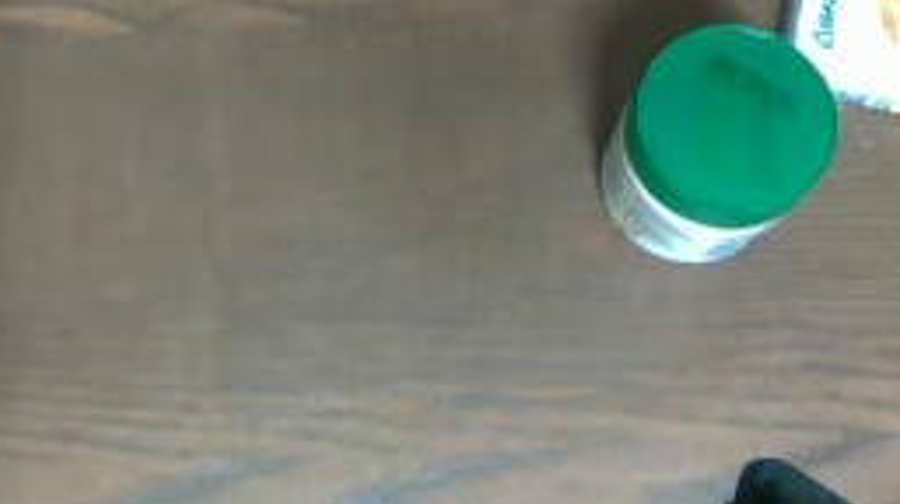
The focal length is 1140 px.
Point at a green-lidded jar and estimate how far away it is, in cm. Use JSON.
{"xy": [726, 134], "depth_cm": 37.1}
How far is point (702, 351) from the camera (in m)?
0.433
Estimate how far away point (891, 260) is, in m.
0.437
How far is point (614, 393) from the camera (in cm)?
43.2
